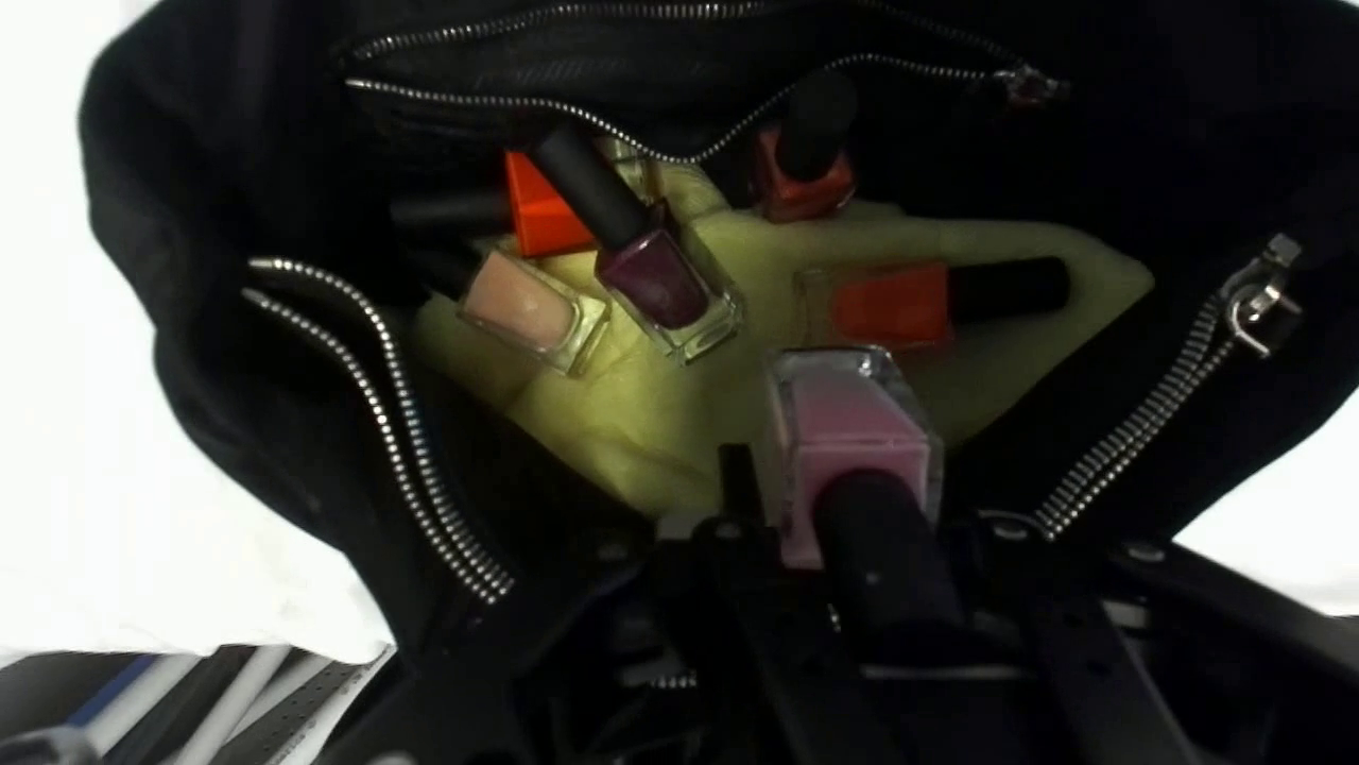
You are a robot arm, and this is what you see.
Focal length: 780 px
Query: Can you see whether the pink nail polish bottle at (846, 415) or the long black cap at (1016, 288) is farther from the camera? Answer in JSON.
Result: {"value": "long black cap"}
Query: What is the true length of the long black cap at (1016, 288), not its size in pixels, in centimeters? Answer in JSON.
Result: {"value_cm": 3.7}
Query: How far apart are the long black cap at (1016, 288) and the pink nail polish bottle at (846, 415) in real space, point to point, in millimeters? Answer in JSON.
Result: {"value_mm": 122}
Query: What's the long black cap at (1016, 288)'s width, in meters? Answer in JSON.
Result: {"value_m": 0.016}
